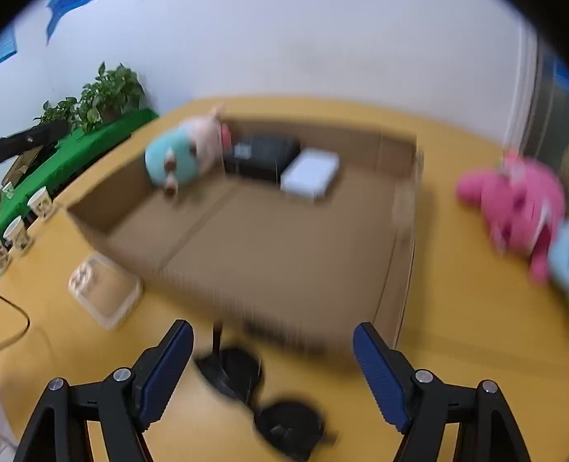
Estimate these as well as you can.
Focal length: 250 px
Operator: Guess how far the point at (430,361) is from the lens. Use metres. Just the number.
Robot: 0.194
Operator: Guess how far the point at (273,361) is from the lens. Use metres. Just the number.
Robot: 0.212
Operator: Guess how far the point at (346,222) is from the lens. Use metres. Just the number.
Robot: 0.332
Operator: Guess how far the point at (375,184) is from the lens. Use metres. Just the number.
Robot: 0.396
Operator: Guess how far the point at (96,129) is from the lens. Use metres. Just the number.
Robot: 1.039
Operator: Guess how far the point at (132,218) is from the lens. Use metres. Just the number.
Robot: 0.380
